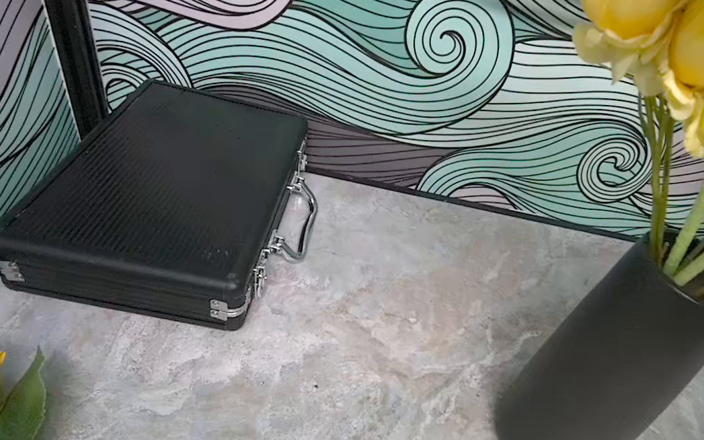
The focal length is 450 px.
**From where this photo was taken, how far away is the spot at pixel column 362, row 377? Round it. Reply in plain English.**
The depth of the spot at pixel column 362, row 377 is 16 inches.

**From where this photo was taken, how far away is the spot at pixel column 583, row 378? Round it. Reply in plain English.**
The depth of the spot at pixel column 583, row 378 is 12 inches.

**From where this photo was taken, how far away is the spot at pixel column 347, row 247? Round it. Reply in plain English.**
The depth of the spot at pixel column 347, row 247 is 21 inches.

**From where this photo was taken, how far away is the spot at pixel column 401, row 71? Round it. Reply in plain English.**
The depth of the spot at pixel column 401, row 71 is 23 inches.

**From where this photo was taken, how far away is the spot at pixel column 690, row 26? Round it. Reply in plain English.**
The depth of the spot at pixel column 690, row 26 is 7 inches.

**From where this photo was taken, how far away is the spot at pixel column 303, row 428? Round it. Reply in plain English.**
The depth of the spot at pixel column 303, row 428 is 15 inches.

